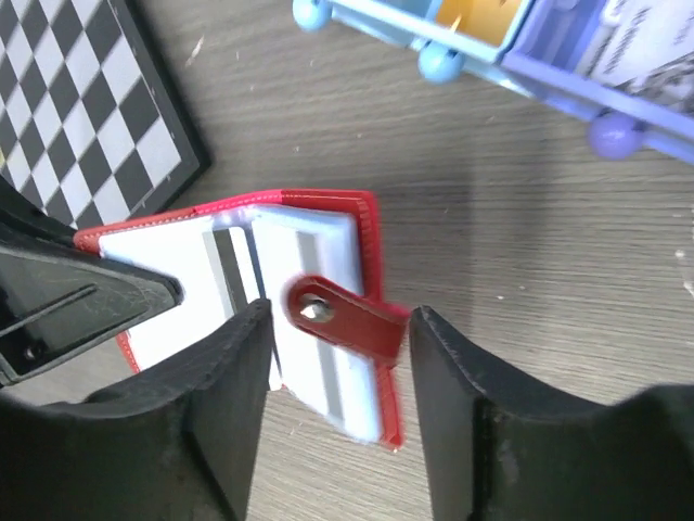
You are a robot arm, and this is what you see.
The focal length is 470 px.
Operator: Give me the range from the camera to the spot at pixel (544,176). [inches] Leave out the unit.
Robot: 8.4
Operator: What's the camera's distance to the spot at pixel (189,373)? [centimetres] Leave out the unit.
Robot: 8.7
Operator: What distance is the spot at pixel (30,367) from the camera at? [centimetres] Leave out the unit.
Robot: 21.1
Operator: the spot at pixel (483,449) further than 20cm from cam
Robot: No
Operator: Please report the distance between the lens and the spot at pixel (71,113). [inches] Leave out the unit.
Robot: 14.9
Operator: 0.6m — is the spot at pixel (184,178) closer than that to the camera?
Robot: Yes
